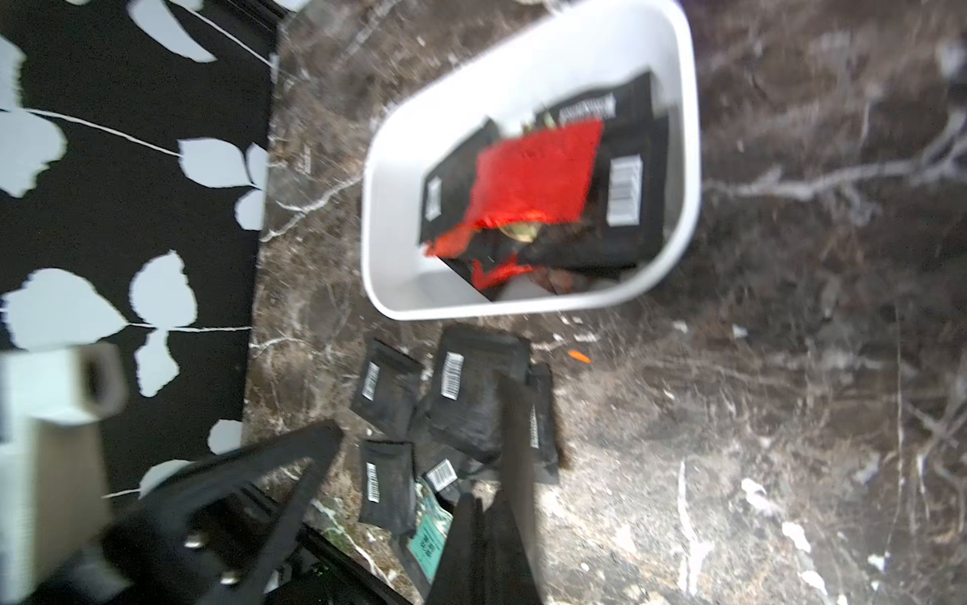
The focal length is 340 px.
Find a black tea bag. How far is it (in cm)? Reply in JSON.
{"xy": [388, 509], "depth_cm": 34.0}
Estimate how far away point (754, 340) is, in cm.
19.1
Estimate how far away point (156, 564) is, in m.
0.128
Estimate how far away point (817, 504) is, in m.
0.172
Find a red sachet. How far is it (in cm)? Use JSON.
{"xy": [532, 183], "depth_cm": 21.2}
